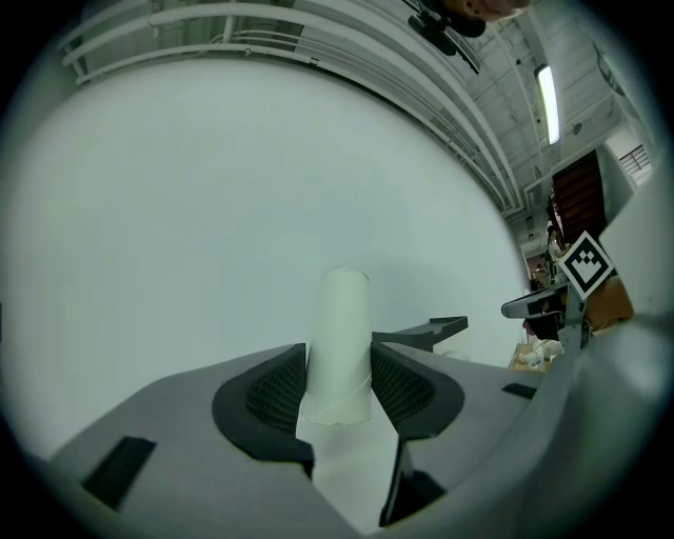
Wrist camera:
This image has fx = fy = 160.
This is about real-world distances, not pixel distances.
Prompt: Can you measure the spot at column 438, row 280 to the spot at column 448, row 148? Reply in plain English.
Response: The distance from the spot at column 438, row 280 to the spot at column 448, row 148 is 1917 mm.

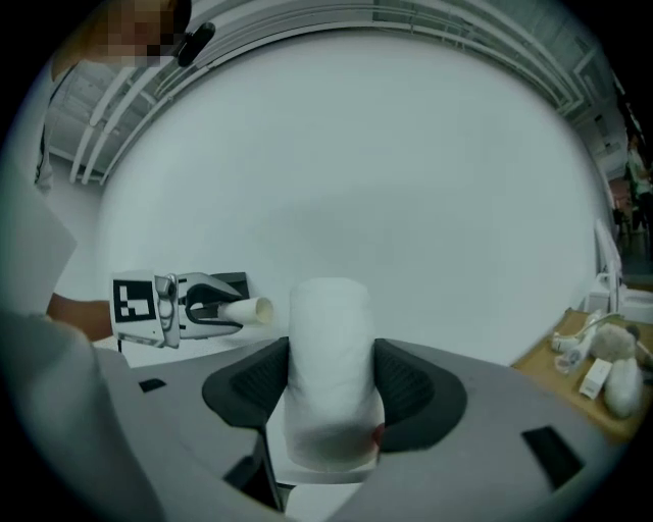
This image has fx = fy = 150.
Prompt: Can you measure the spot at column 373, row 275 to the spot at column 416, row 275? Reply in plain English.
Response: The distance from the spot at column 373, row 275 to the spot at column 416, row 275 is 97 mm.

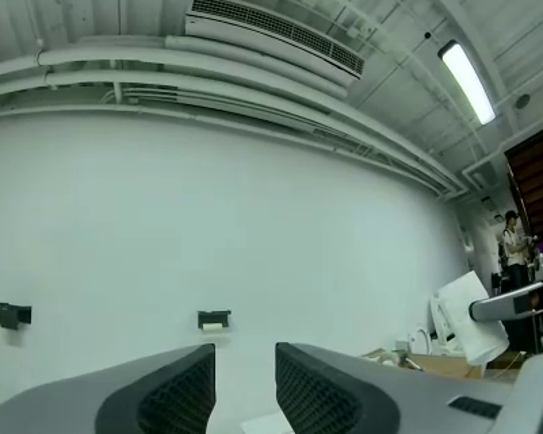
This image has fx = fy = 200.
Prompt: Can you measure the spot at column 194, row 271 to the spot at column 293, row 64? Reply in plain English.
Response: The distance from the spot at column 194, row 271 to the spot at column 293, row 64 is 1632 mm.

